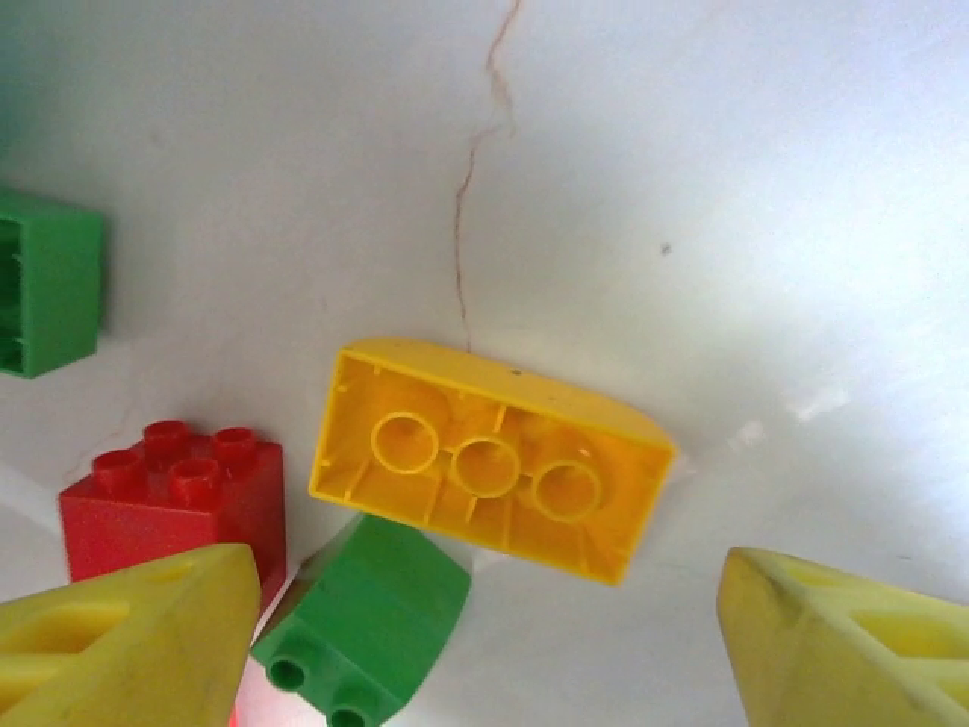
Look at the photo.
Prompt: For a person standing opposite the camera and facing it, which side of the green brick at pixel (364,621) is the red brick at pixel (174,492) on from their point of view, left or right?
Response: right

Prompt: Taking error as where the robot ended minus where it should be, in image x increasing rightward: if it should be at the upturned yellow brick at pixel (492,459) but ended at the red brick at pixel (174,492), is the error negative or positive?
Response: negative

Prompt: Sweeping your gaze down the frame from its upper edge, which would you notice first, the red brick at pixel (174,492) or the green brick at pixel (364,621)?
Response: the red brick

